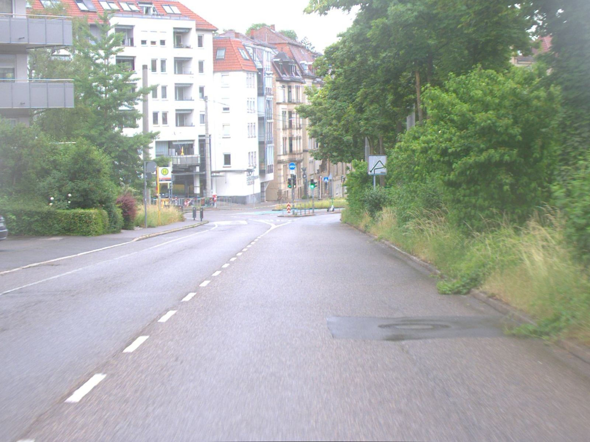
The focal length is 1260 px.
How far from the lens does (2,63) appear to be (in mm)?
56218

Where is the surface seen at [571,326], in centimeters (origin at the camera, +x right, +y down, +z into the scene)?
(282, 108, 1289)

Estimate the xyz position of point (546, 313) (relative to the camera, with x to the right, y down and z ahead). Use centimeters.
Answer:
(289, 106, 1447)

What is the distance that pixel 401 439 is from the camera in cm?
797

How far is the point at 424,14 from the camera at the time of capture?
24.8m

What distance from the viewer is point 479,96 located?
955 inches

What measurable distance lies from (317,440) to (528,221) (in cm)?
1554

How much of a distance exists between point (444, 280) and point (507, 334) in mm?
8477

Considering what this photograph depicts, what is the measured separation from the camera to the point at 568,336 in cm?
1259

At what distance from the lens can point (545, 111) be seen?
2208cm

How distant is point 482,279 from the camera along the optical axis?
19496 mm

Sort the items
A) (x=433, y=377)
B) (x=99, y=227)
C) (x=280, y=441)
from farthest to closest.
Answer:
(x=99, y=227) → (x=433, y=377) → (x=280, y=441)

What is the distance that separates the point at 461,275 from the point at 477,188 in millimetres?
2265

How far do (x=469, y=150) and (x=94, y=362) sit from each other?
496 inches

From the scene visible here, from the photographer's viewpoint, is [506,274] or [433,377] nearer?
[433,377]

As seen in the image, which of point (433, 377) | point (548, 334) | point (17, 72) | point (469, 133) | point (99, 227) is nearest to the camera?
point (433, 377)

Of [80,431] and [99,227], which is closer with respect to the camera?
[80,431]

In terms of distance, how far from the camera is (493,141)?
2228cm

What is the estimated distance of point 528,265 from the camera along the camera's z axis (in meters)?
17.3

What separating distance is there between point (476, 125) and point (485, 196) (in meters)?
1.41

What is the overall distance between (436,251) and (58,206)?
1035 inches

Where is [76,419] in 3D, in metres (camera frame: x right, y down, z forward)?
(-1.48, 1.34, 8.59)

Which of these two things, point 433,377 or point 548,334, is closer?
point 433,377
